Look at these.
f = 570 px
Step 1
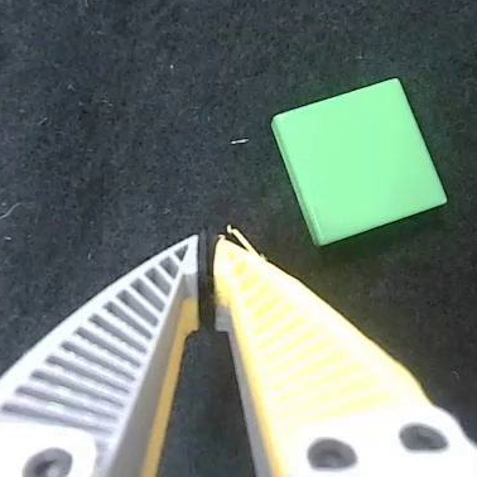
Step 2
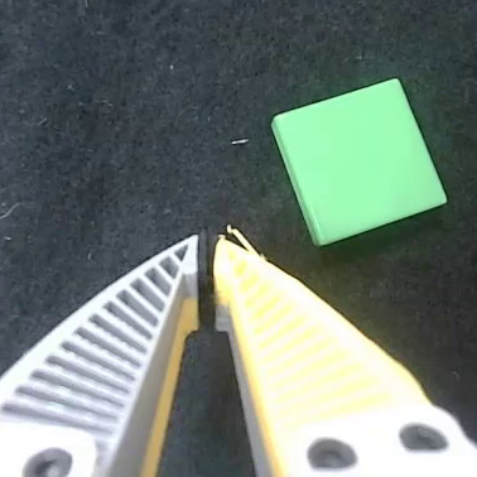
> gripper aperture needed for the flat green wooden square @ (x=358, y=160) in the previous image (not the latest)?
35 mm
